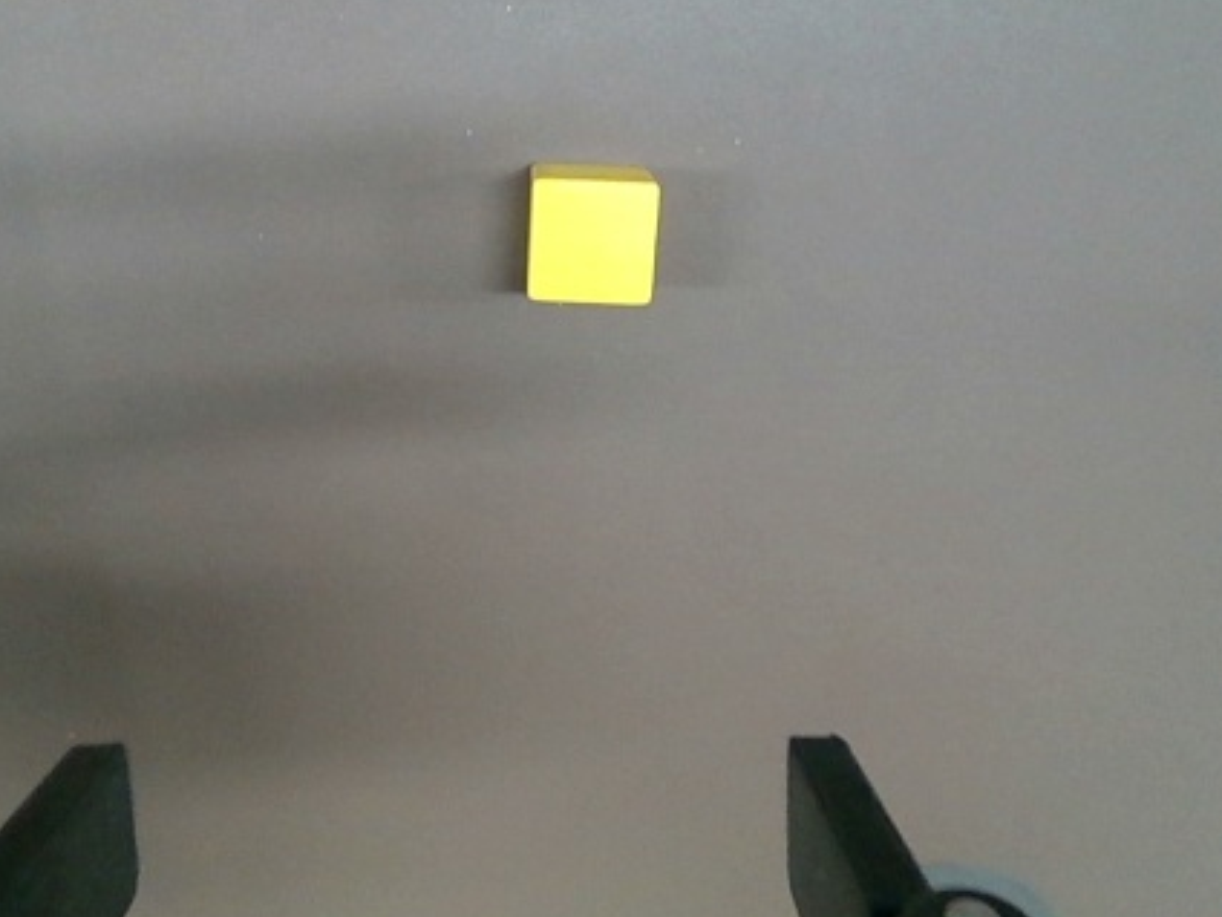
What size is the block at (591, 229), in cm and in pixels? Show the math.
Physical size ≈ 5.6 cm
Edges: (589, 303), (594, 165)
Apparent size = √((594 - 589)² + (303 - 165)²) = 138 px
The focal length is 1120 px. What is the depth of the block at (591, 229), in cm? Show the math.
Distance = focal length · physical size / apparent size = 1120 · 5.6 / 138 = 45.4 cm
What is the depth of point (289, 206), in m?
0.485
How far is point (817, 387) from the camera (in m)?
0.510
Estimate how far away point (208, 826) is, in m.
0.577
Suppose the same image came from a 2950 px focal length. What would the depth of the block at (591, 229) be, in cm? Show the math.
Distance = focal length · physical size / apparent size = 2950 · 5.6 / 138 = 119.7 cm
